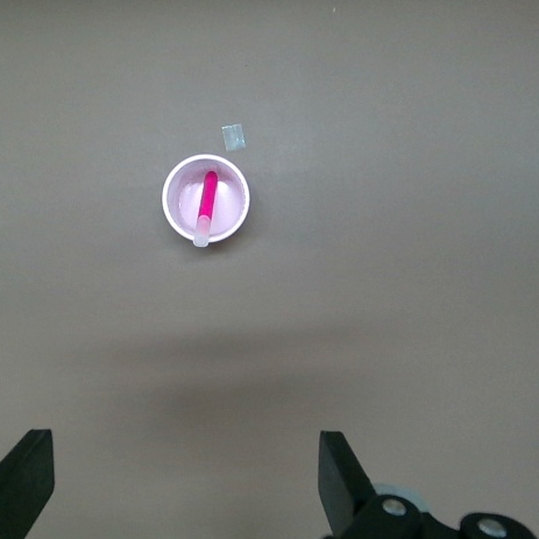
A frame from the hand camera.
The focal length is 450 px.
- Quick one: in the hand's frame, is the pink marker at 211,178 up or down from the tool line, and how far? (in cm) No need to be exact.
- Shift 14 centimeters up.
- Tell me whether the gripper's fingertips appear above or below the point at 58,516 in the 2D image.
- In the 2D image, the gripper's fingertips are above the point at 58,516.
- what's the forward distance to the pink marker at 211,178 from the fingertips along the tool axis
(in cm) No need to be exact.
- Looks like 37 centimeters.
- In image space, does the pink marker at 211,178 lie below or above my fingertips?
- The pink marker at 211,178 appears above the fingertips in the photo.
